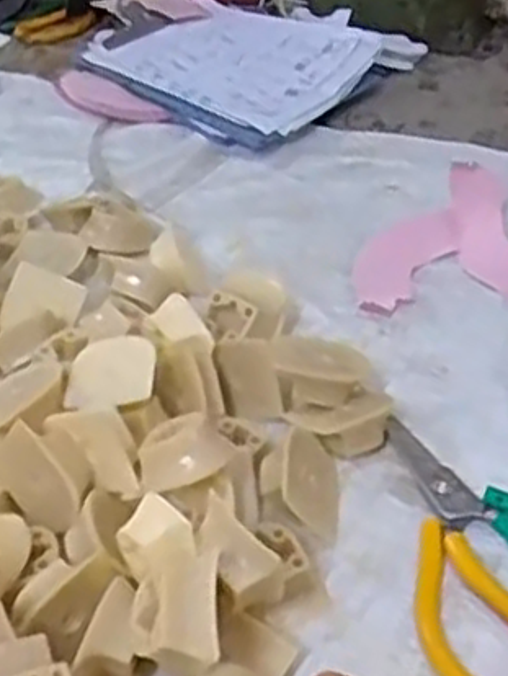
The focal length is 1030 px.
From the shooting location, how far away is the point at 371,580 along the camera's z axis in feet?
1.570

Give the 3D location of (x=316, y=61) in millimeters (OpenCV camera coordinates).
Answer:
(49, -218, 799)

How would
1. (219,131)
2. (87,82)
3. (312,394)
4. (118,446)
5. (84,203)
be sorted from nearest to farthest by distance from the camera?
(118,446)
(312,394)
(84,203)
(219,131)
(87,82)

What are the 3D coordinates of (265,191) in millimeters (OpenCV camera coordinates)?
(8, -100, 702)

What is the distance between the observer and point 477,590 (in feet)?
1.517

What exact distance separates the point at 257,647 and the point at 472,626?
0.305 ft

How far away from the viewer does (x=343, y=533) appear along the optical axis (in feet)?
1.620

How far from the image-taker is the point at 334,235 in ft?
2.172

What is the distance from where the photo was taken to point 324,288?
614 mm

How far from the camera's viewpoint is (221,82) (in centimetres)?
78.9

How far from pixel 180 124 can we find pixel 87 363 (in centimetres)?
29.5

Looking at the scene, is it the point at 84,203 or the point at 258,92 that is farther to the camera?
the point at 258,92

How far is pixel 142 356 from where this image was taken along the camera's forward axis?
1.706 ft

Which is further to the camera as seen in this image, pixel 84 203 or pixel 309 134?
pixel 309 134

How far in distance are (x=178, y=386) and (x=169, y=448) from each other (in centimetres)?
7.1

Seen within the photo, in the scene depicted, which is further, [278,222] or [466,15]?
[466,15]

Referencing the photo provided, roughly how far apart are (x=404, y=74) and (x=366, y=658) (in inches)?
20.02

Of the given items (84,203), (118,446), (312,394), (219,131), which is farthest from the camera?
(219,131)

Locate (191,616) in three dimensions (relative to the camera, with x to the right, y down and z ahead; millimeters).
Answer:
(-23, 102, 399)

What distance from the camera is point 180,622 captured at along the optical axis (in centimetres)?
39.8

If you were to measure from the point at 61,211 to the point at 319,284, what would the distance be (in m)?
0.175

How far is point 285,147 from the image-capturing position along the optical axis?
2.460 ft

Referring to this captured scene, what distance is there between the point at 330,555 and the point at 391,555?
27 millimetres
